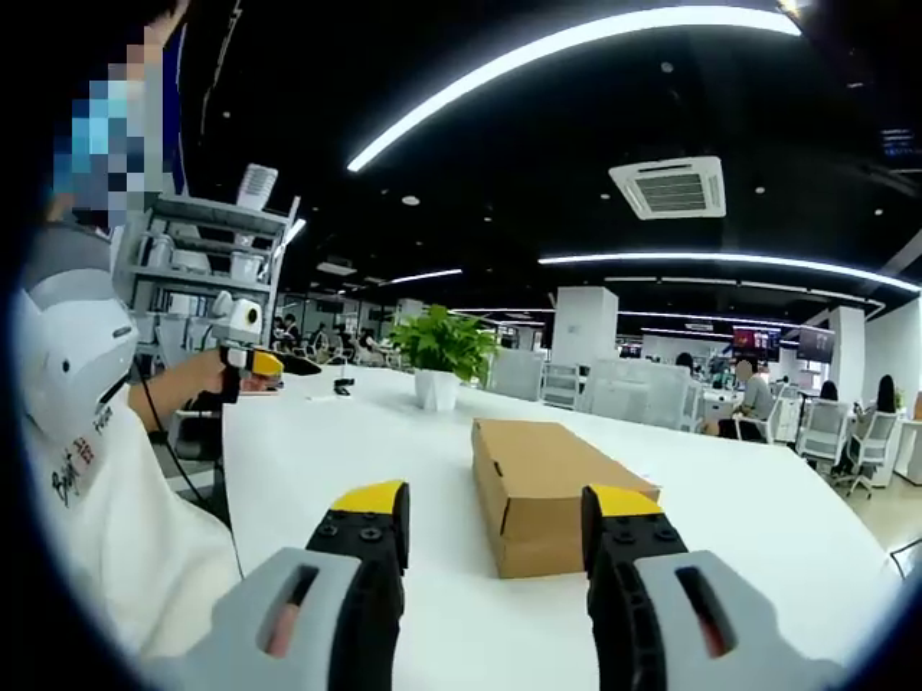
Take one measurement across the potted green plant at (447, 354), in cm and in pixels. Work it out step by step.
True size ~ 25.7 cm
Opposite edges: (415, 370), (489, 334)
Size in pixels = sqrt((489 - 415)**2 + (370 - 334)**2) = 82 px
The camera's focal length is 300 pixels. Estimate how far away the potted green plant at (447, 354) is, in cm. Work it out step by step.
Distance = focal length * true size / size in pixels = 300 * 25.7 / 82 = 94.0 cm
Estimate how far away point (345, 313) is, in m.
5.356
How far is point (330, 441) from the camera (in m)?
0.516
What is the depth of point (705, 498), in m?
0.374
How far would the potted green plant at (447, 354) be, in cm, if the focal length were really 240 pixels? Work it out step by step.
Distance = focal length * true size / size in pixels = 240 * 25.7 / 82 = 75.2 cm
